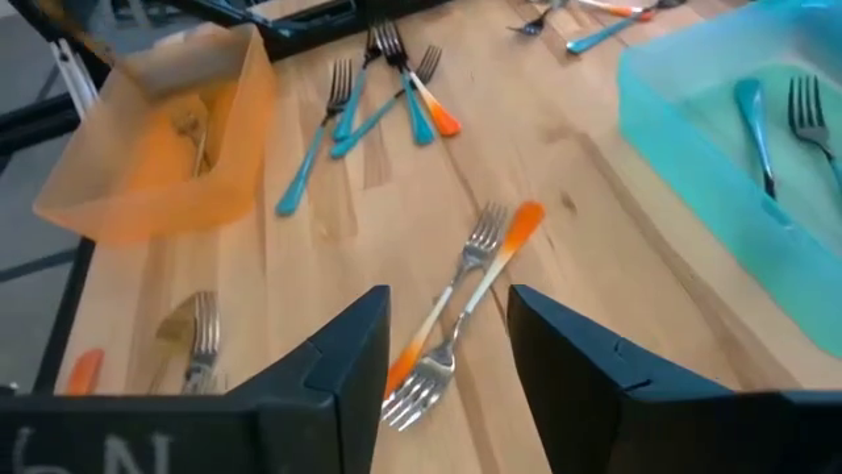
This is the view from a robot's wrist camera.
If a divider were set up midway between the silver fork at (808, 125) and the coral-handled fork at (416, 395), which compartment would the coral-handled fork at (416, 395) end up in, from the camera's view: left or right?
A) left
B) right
A
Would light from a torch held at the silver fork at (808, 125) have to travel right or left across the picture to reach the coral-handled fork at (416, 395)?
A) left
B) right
A
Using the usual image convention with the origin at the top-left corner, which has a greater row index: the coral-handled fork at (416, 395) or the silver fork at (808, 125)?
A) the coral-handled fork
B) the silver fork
A
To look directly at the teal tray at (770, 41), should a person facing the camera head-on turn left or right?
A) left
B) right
A
